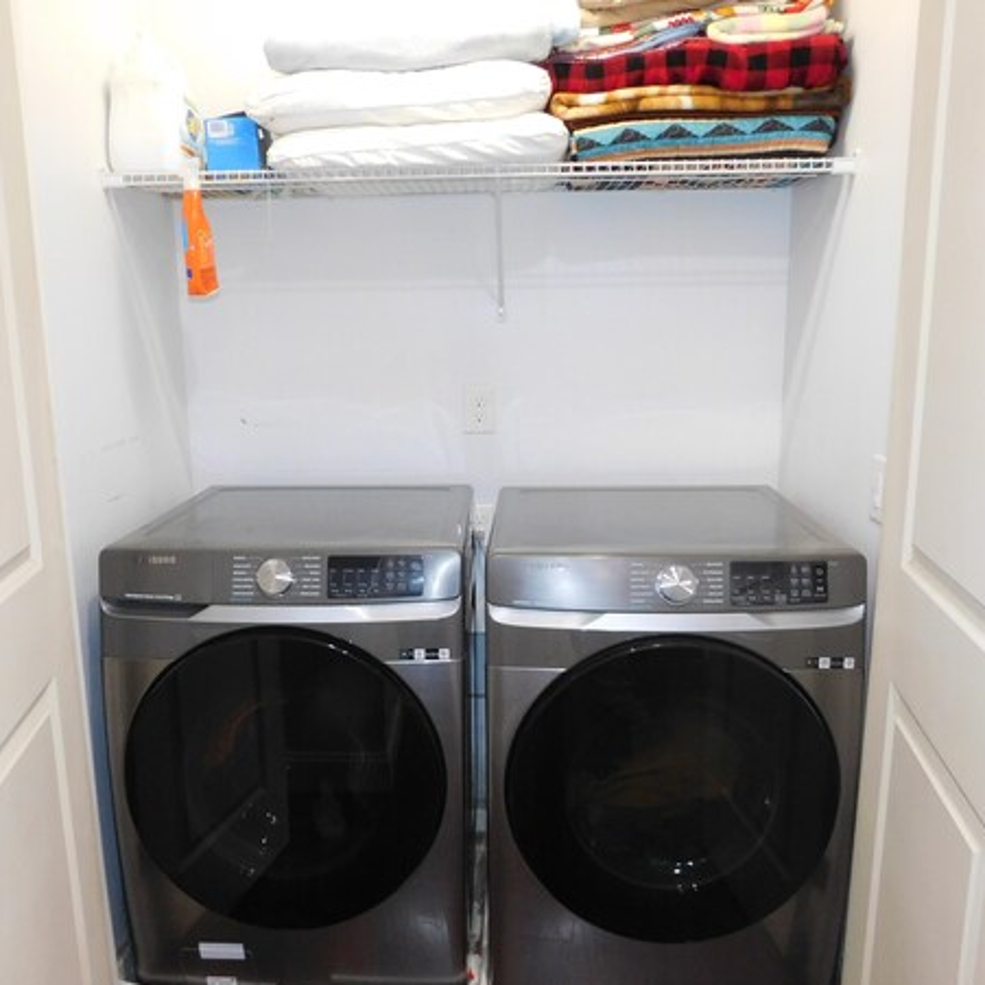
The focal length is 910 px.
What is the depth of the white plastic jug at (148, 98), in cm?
170.0
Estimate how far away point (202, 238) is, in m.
1.666
